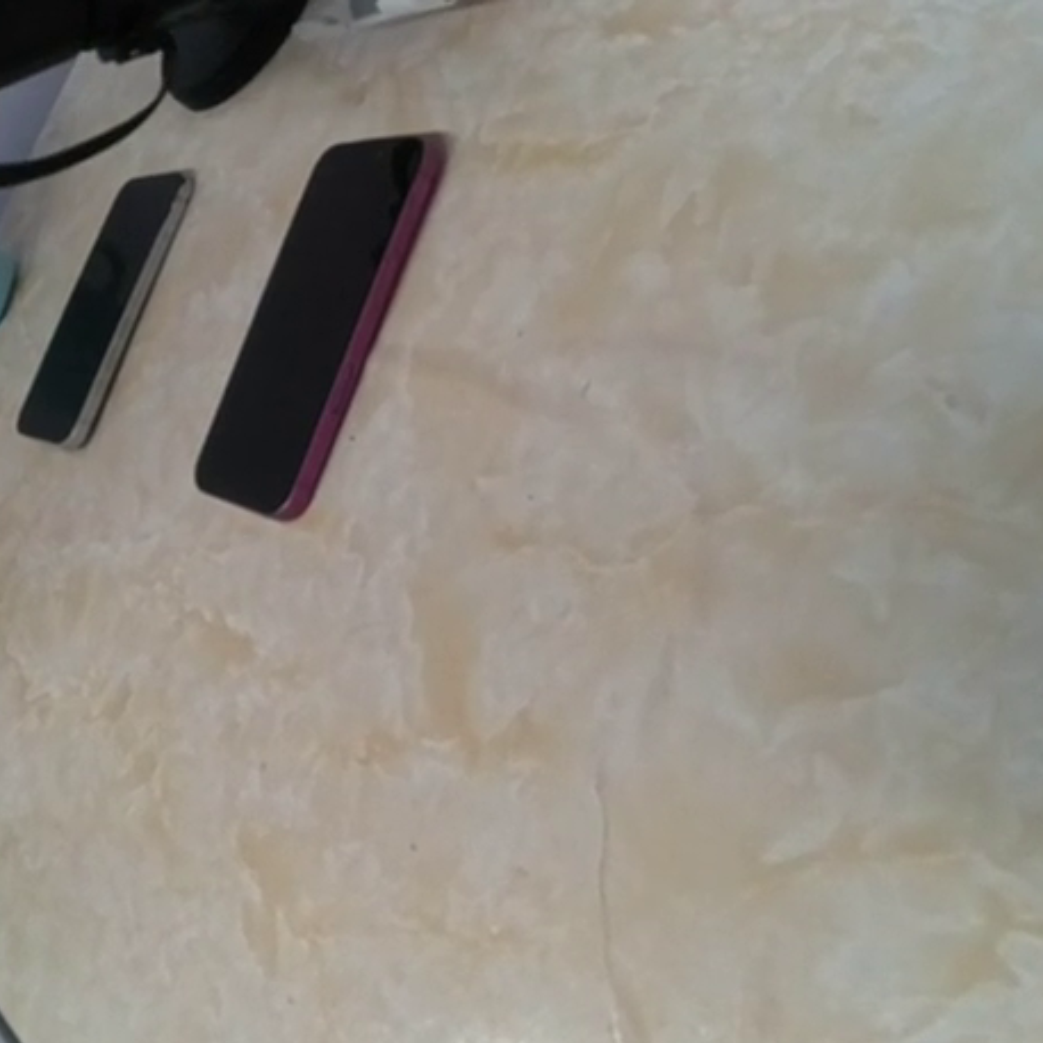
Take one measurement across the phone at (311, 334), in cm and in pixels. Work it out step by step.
Actual size ≈ 14.7 cm
Opposite edges: (243, 507), (390, 139)
Size in the image = sqrt((390 - 243)^2 + (507 - 139)^2) = 396 px
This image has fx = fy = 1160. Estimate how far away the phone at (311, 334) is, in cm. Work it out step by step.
Distance = focal length * actual size / size in the image = 1160 * 14.7 / 396 = 43.1 cm
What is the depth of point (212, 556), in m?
0.431
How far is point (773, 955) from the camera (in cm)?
23.5
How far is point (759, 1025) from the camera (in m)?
0.232
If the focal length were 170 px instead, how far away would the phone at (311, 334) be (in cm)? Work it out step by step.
Distance = focal length * actual size / size in the image = 170 * 14.7 / 396 = 6.3 cm
